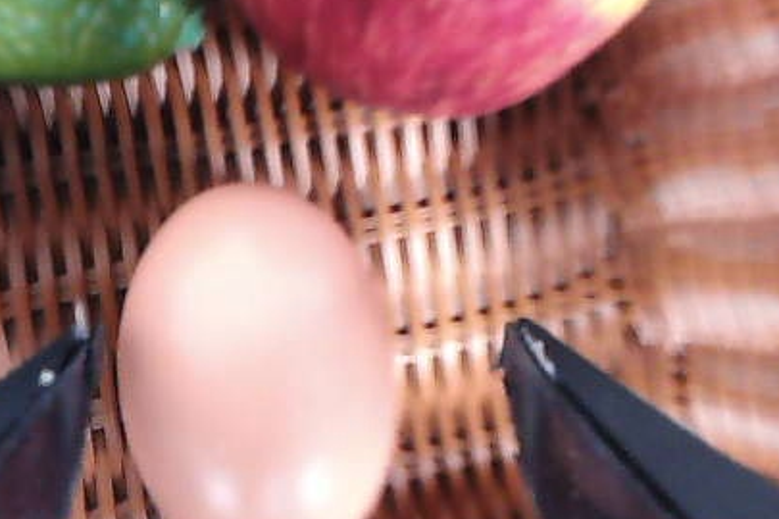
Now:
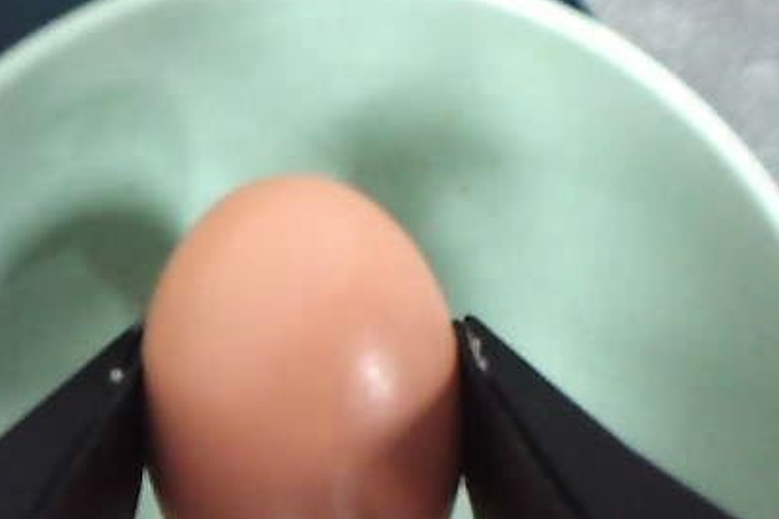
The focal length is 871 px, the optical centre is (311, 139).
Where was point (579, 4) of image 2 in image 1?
out of view
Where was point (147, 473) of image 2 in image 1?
on the gripper
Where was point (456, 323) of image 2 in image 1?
on the gripper
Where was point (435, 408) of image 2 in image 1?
moved
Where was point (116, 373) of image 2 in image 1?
on the gripper
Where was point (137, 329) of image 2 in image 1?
on the gripper
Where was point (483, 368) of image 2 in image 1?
on the gripper
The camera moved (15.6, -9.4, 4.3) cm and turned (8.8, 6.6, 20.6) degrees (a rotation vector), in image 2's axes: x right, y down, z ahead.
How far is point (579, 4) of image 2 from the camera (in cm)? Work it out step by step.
Match in image 1: out of view, so can't triangulate
Depth by eye ≈ 18.5 cm
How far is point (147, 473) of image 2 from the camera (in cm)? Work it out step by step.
Match in image 1: it moves with the camera, so can't triangulate
Depth by eye ≈ 11.2 cm
